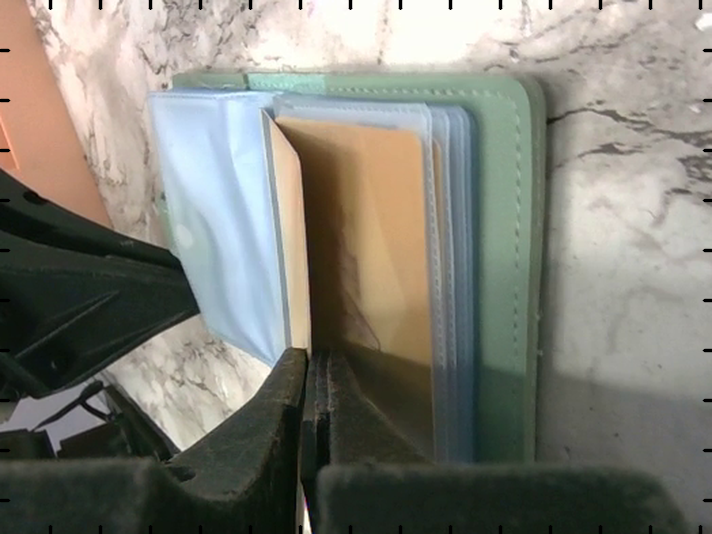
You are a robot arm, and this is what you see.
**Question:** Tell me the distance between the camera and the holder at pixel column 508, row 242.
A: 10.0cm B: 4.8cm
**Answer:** A: 10.0cm

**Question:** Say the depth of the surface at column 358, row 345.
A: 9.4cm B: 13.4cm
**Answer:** B: 13.4cm

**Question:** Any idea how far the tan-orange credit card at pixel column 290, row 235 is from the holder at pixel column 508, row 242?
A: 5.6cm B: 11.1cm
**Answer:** A: 5.6cm

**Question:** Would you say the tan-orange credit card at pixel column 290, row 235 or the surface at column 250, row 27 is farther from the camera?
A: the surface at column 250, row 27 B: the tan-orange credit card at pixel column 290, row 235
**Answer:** A: the surface at column 250, row 27

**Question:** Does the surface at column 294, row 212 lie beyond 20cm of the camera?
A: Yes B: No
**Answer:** B: No

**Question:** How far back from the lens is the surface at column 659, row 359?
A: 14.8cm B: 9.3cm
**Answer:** B: 9.3cm

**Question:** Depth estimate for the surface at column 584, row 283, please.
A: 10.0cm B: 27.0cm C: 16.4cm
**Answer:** A: 10.0cm

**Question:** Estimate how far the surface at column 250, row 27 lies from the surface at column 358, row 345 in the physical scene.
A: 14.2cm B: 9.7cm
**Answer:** B: 9.7cm

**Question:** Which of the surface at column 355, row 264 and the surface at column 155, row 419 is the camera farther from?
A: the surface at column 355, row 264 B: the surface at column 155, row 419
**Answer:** B: the surface at column 155, row 419

